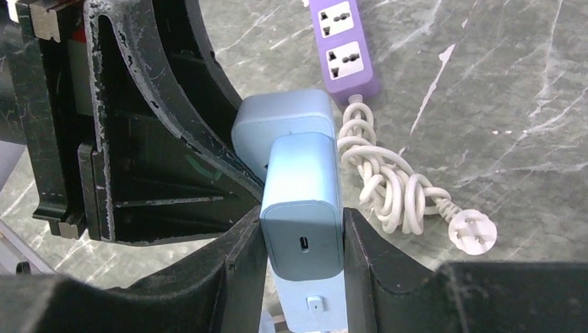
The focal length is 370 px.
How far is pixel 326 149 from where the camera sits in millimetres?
143

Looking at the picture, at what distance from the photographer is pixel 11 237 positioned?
53.0 cm

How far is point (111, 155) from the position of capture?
13.2 centimetres

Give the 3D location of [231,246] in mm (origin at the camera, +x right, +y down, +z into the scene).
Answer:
(-17, 22, 101)

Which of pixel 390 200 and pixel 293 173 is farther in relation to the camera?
pixel 390 200

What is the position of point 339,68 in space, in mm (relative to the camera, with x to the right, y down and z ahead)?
(45, -97, 358)

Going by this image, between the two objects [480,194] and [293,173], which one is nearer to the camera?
[293,173]

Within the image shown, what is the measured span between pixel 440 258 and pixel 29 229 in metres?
0.53

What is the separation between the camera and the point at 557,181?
0.29 metres

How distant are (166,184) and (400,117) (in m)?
0.26

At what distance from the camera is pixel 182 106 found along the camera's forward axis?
134 mm

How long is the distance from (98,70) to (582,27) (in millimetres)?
383

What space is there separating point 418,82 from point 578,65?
0.448 feet

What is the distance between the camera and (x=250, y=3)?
46.6cm

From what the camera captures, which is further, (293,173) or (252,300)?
(293,173)

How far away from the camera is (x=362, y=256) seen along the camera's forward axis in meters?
0.09

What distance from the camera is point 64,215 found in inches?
5.70
